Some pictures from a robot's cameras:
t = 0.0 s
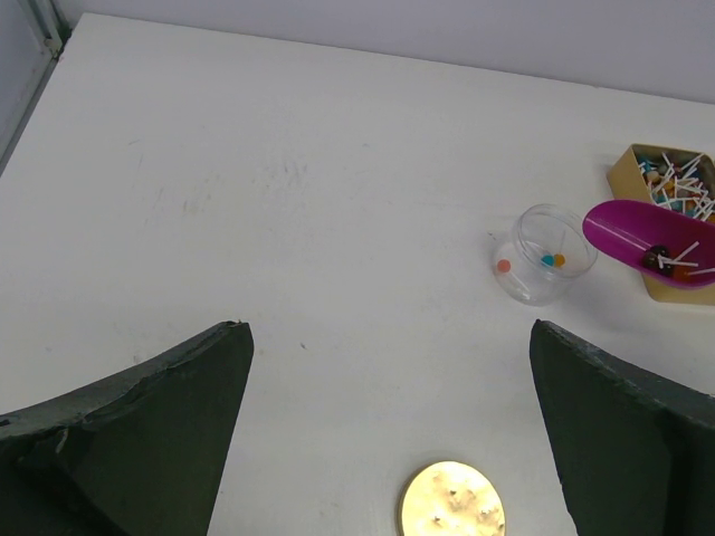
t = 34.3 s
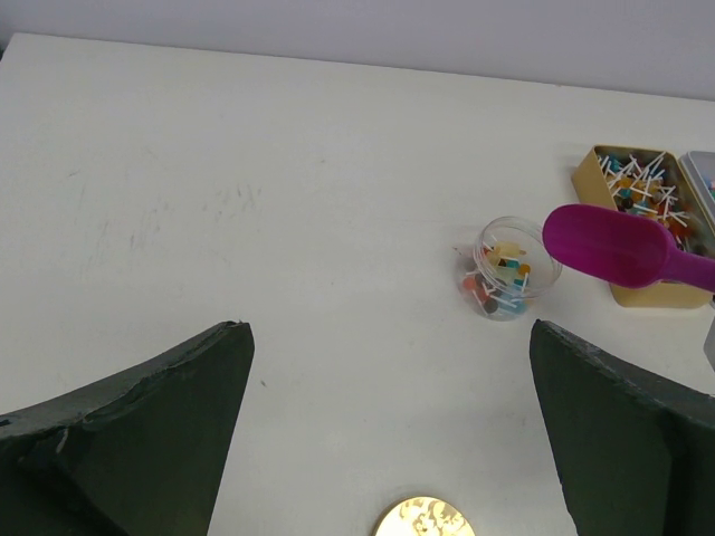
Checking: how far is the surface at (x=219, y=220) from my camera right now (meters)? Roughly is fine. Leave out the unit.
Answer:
0.49
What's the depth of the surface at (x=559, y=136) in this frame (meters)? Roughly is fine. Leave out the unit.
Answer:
0.63
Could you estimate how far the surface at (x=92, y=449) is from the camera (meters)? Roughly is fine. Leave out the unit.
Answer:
0.08
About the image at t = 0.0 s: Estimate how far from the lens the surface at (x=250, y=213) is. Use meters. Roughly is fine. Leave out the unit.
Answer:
0.49
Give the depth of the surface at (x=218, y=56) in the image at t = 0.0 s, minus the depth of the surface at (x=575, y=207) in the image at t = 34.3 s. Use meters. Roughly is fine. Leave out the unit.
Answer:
0.21
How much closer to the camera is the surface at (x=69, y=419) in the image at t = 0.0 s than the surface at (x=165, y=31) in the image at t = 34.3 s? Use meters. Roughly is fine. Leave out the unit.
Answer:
0.53
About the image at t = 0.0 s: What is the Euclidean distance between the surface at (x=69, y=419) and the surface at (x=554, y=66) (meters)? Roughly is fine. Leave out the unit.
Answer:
0.75
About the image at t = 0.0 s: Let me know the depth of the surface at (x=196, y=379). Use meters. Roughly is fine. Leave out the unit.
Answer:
0.11
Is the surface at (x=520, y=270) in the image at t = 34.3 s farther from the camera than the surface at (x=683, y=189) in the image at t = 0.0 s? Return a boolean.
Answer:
False
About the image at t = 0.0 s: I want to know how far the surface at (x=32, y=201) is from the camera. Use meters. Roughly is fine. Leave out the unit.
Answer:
0.47
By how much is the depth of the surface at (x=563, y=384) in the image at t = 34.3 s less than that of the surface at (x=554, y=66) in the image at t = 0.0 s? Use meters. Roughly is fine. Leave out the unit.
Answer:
0.56
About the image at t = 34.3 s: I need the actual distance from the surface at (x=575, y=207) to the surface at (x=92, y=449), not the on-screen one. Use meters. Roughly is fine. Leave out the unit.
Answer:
0.41
